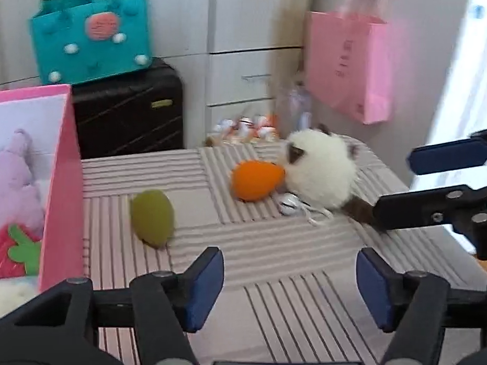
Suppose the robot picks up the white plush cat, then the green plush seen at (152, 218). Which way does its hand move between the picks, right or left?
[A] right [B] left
[B] left
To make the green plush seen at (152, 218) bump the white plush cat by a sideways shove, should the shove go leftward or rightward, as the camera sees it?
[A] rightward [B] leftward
[A] rightward
